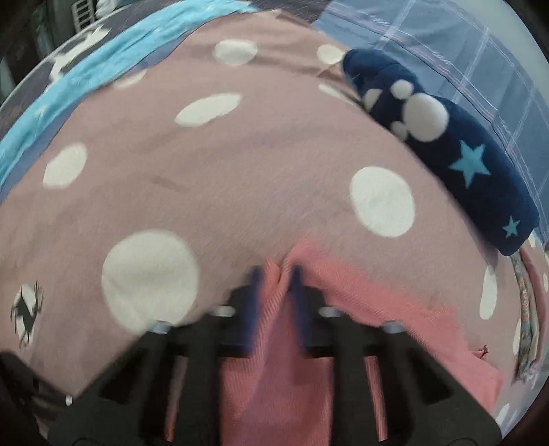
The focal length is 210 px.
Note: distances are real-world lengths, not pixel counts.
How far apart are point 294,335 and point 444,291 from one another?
0.143 meters

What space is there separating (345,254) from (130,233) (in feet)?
0.493

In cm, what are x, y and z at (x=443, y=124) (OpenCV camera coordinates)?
(19.5, -10.8, 16.8)

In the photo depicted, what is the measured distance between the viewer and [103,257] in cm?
11.0

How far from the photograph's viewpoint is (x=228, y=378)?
8.6cm

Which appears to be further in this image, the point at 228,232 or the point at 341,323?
the point at 228,232

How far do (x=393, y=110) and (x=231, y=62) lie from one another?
0.257 metres

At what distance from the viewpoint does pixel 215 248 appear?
0.127 m

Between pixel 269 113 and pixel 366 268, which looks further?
pixel 269 113

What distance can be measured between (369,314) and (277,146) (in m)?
0.144

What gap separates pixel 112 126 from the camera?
0.577ft

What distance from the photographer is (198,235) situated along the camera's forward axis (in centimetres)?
12.9

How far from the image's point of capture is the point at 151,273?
0.370 ft

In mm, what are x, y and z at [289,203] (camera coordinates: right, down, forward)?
(10, -10, 147)

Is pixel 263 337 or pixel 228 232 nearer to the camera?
pixel 263 337

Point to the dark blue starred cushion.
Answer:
(474, 165)

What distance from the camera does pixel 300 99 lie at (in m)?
0.213

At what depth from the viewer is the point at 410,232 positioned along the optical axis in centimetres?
15.4
